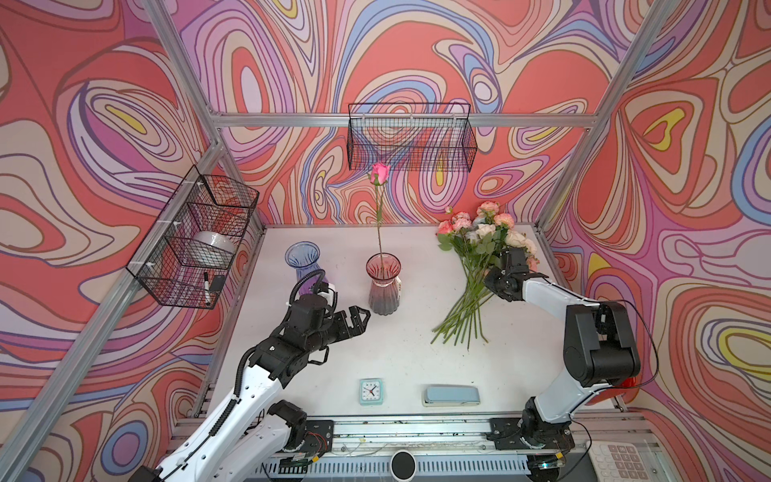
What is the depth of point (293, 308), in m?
0.56
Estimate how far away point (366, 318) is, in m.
0.72
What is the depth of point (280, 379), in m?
0.51
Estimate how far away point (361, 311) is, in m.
0.70
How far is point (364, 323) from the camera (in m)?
0.69
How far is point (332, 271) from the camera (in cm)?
110.5
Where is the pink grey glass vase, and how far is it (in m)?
(383, 268), 0.893 m
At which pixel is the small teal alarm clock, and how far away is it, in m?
(369, 387), 0.805 m
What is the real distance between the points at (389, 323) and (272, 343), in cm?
47.1
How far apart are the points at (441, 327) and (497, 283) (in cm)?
22.3
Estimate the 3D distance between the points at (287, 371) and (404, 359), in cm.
43.5
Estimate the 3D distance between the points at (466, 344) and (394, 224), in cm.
59.3
